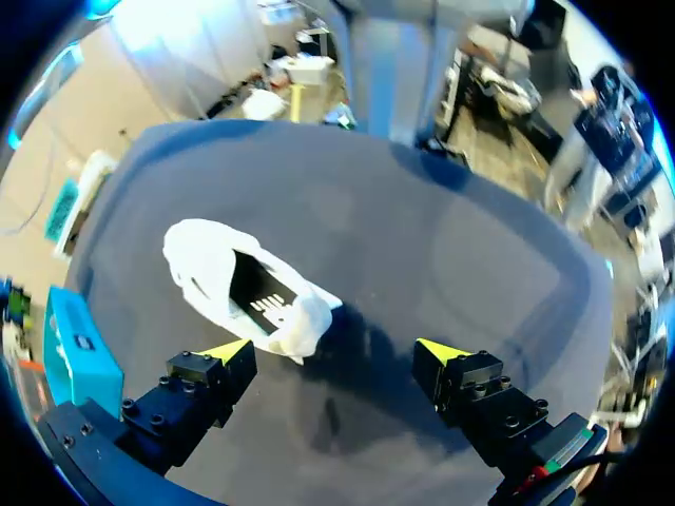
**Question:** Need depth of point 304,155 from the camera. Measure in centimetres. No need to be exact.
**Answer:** approx. 37 cm

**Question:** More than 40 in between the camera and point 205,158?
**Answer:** no

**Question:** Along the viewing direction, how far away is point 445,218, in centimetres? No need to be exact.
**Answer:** approx. 31 cm

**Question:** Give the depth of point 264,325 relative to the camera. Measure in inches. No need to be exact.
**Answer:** approx. 9 in

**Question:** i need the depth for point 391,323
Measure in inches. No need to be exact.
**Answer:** approx. 10 in

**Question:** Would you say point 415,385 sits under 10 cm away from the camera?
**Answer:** no

